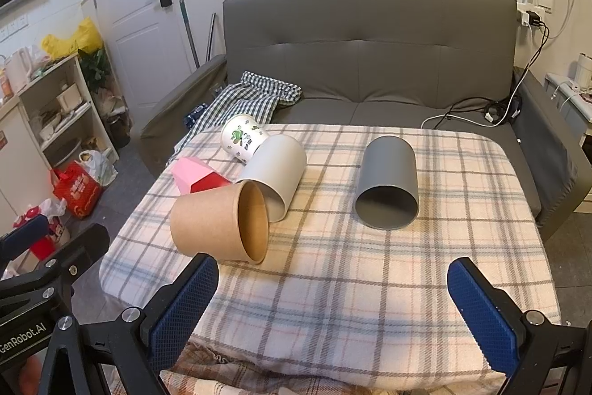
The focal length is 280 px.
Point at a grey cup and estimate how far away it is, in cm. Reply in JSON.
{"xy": [392, 168], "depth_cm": 29.1}
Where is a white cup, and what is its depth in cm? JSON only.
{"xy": [241, 138], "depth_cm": 38.3}
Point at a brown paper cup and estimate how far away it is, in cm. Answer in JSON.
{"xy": [221, 222], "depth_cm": 24.1}
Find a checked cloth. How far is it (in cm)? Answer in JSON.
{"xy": [347, 301], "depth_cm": 24.7}
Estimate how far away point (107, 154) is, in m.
1.356
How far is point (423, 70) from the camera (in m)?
0.886
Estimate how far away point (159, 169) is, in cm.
83.7
